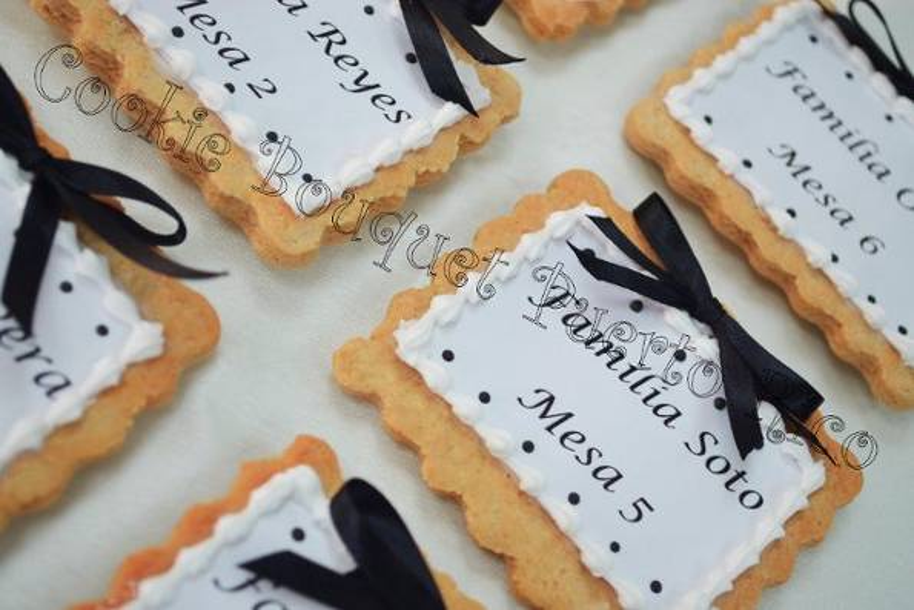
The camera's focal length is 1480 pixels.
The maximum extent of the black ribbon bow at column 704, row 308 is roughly six centimetres.
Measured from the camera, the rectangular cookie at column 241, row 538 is twenty-three centimetres away.
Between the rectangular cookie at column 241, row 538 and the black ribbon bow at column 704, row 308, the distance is nine centimetres.
